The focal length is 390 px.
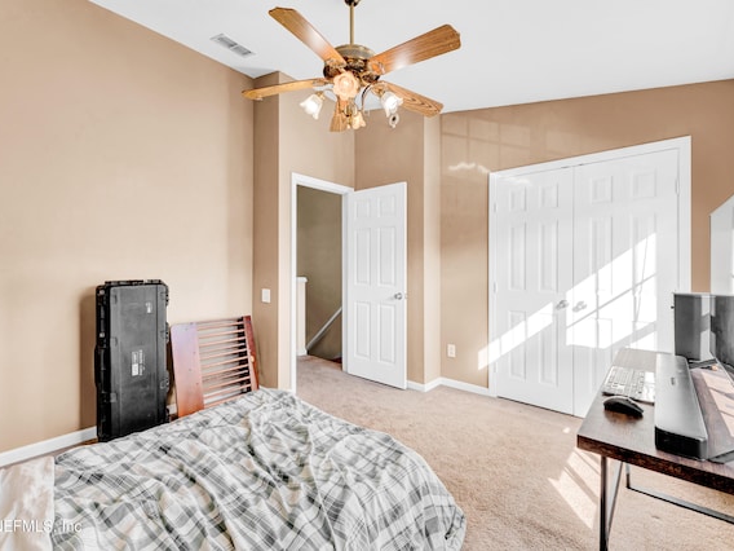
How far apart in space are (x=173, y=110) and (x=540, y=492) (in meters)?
3.80

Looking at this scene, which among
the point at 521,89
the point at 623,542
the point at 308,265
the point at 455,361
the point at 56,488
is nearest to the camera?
the point at 56,488

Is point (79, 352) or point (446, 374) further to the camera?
point (446, 374)

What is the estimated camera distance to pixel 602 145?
324 cm

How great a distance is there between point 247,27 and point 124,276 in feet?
6.74

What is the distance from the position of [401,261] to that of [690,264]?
2.32m

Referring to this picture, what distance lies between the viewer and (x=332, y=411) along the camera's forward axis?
11.3ft

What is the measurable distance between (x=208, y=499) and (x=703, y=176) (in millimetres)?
3628

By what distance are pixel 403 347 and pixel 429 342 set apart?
0.90 ft

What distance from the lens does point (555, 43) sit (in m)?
2.58

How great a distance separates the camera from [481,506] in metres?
2.14

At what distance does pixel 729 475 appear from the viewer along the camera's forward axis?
3.44 feet

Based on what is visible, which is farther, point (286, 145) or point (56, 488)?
point (286, 145)

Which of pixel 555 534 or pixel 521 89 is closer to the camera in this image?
pixel 555 534

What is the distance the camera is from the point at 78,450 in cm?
152

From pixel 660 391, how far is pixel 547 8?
211cm

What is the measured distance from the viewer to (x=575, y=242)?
132 inches

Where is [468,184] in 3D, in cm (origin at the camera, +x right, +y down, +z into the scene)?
(103, -93, 400)

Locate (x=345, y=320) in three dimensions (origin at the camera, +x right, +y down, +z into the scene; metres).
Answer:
(-0.26, 0.53, 4.58)

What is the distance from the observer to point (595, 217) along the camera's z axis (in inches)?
129

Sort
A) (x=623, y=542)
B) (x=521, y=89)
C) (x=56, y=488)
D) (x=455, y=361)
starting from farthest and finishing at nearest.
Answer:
(x=455, y=361)
(x=521, y=89)
(x=623, y=542)
(x=56, y=488)

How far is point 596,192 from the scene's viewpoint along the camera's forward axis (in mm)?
3269

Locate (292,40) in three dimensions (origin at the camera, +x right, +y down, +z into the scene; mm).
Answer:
(-568, -1779, 2913)
